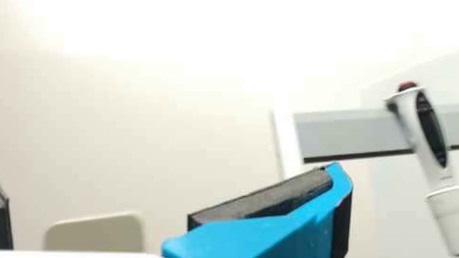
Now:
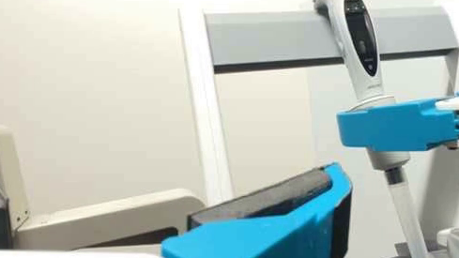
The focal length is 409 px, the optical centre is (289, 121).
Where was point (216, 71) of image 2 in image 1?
[305, 163]
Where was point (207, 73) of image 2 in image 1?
[298, 165]
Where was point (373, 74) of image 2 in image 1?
[444, 166]
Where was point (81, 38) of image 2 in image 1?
[161, 120]
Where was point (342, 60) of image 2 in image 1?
[412, 152]
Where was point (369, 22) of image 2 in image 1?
[437, 121]
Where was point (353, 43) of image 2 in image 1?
[425, 139]
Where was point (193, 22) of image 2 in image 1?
[285, 122]
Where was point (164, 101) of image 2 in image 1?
[230, 176]
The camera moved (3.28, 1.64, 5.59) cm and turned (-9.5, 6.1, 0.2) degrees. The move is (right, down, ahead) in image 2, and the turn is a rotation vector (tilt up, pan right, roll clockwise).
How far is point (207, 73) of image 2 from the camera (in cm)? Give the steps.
Match in image 1: (298, 165)
Lens distortion: small
Corrected for the turn = (298, 165) rotated by (9.5, -6.1, -0.2) degrees = (254, 97)
Shift in x = 254 - 207 = 47 px
Pixels from centre = 254 - 289 = -35 px
Depth = (focal length * move right - pixels from centre * move ahead) / shift = (409 * 3.28 - (-35) * 5.59) / 47 = (1341.52 - (-195.65)) / 47 = 1537.17 / 47 = 32.7 cm
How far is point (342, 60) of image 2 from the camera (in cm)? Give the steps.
Match in image 1: (412, 152)
Lens distortion: small
Corrected for the turn = (412, 152) rotated by (9.5, -6.1, -0.2) degrees = (366, 84)
Shift in x = 366 - 342 = 24 px
Pixels from centre = 366 - 289 = 77 px
Depth = (focal length * move right - pixels from centre * move ahead) / shift = (409 * 3.28 - 77 * 5.59) / 24 = (1341.52 - 430.43) / 24 = 911.09 / 24 = 38.0 cm
